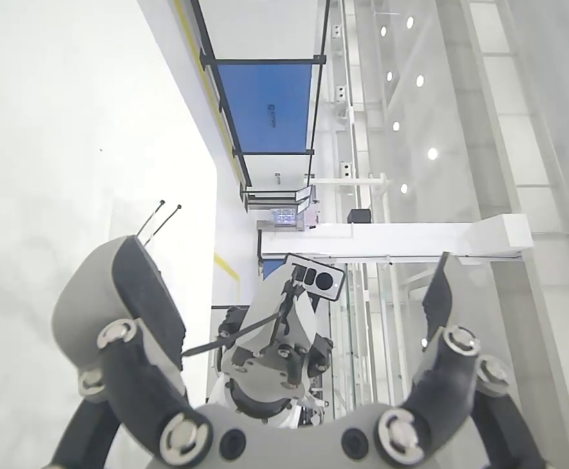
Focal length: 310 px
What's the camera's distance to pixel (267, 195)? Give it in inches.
Depth: 151.8 in.
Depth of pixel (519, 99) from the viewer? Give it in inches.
Its depth is about 136.1 in.
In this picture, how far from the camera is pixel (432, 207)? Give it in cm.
About 473.3 cm from the camera.
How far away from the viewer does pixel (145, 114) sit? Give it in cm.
Close to 39.0 cm.
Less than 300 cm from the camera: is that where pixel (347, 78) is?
no
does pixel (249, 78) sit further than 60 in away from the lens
yes
